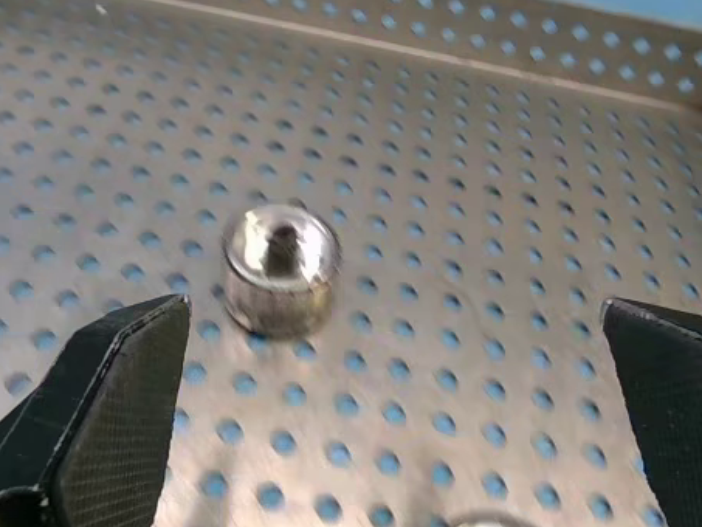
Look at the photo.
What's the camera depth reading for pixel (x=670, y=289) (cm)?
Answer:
23.7 cm
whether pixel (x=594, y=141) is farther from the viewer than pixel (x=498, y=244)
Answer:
yes
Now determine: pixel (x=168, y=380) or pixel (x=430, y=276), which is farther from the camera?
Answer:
pixel (x=430, y=276)
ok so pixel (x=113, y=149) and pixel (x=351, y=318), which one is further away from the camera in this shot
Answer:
pixel (x=113, y=149)
